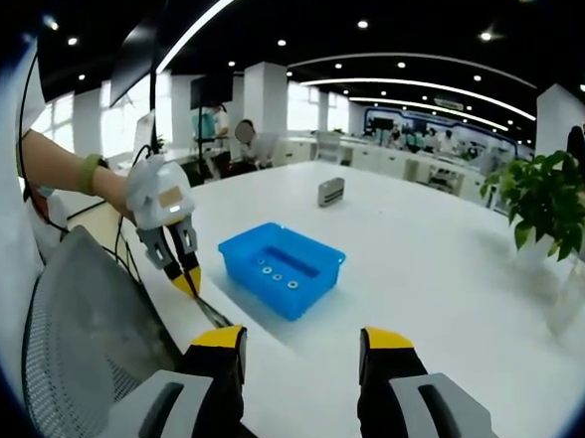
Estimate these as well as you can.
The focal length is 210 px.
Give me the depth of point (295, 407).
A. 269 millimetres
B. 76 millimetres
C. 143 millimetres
C.
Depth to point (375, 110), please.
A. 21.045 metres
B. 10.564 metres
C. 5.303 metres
C.
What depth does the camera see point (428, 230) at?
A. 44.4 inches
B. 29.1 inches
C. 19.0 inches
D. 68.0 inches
C.
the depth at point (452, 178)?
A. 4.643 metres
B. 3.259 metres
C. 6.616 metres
B.
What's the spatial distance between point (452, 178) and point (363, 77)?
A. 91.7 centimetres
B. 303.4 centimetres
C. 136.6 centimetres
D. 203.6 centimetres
B.
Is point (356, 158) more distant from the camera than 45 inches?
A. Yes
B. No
A.
